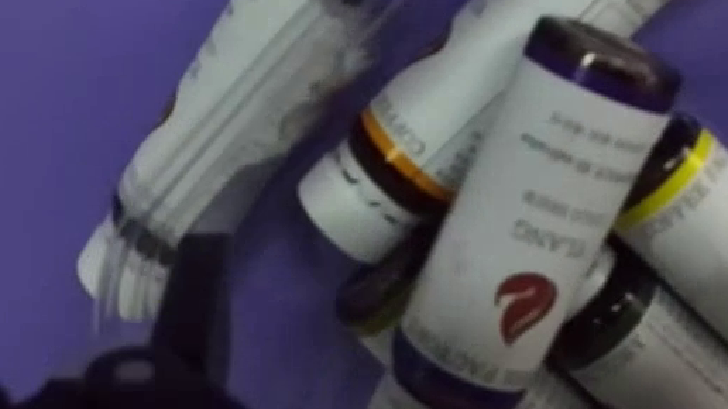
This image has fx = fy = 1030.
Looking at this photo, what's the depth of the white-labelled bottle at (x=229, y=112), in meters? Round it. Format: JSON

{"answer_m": 0.18}

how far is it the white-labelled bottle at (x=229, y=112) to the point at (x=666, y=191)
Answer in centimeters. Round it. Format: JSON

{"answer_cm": 8}

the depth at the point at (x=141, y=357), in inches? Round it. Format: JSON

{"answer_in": 5}

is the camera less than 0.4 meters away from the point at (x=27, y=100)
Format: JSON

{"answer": true}

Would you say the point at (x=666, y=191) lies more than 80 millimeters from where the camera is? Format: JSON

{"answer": true}

